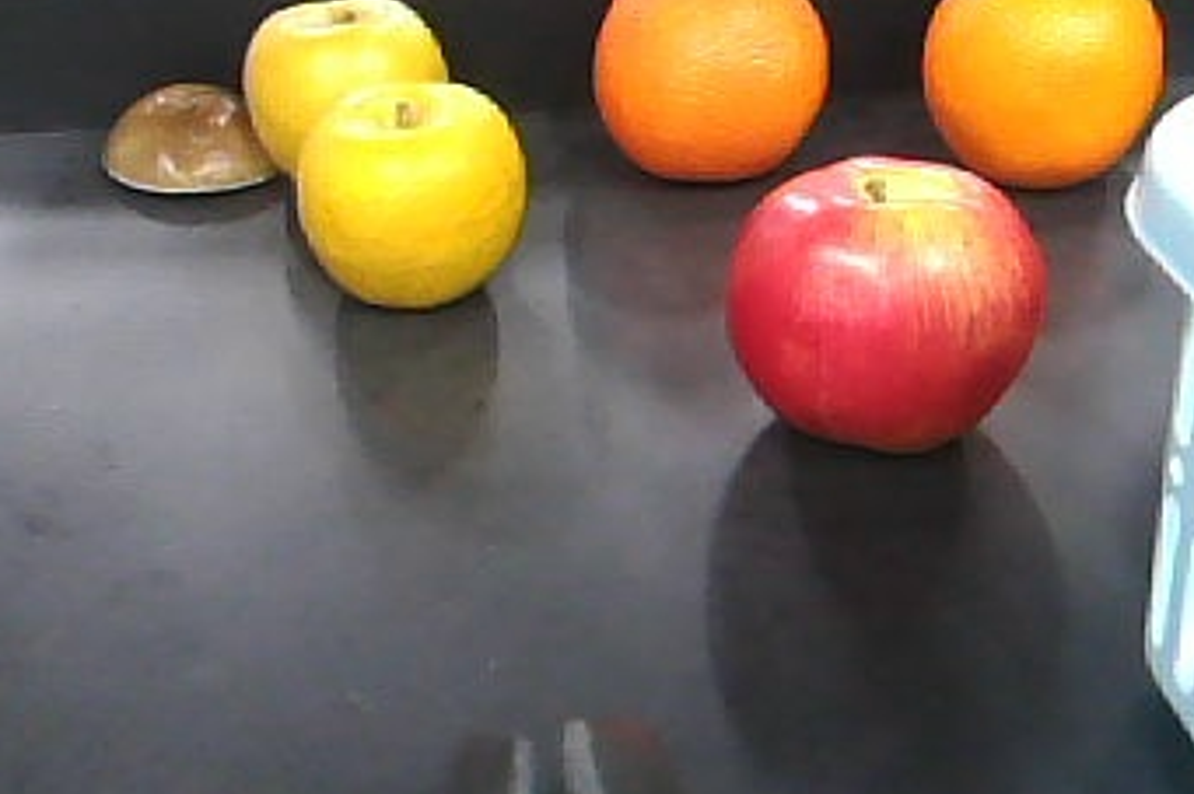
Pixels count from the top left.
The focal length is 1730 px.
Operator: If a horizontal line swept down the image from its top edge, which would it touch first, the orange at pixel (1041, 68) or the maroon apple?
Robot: the orange
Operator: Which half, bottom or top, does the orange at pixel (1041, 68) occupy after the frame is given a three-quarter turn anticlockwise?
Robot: bottom
